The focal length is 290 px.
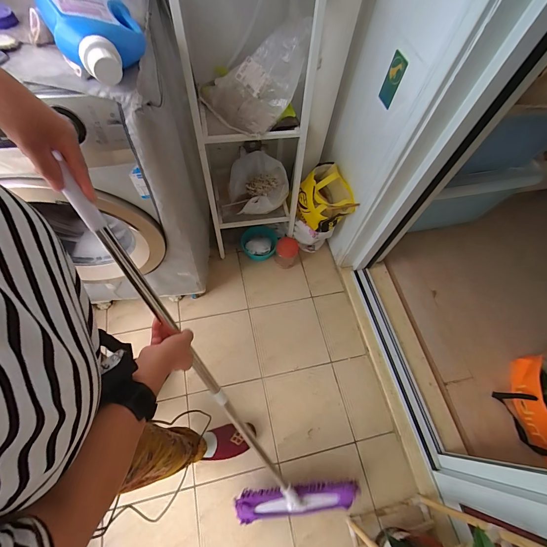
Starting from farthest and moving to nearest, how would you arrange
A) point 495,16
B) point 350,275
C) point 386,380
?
point 350,275 → point 386,380 → point 495,16

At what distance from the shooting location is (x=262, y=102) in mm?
884

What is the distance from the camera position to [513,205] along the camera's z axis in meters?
1.64

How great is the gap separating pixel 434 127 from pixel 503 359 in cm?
107.9

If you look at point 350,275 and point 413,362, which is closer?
point 413,362

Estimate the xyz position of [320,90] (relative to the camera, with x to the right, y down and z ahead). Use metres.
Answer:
(0.167, -0.647, 1.030)

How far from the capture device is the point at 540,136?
119.0 cm

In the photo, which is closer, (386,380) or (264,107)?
(264,107)

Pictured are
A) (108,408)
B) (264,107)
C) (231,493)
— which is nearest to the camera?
(108,408)

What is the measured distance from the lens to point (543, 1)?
1.712 ft

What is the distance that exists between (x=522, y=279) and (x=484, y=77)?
120.2cm

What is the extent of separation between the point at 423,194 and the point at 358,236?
0.34m

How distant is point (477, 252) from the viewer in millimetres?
1518

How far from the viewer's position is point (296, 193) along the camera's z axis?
1162 millimetres

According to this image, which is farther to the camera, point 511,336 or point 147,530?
point 511,336

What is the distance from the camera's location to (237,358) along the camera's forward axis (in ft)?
3.95

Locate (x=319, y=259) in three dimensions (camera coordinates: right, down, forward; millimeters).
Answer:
(223, -66, 1420)

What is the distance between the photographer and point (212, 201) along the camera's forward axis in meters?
1.08

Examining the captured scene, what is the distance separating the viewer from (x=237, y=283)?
1.35 m

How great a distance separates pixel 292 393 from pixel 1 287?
3.662 feet

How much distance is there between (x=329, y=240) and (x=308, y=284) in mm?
230

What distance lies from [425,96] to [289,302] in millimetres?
897

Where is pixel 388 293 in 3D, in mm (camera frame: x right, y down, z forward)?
(542, 94, 1376)
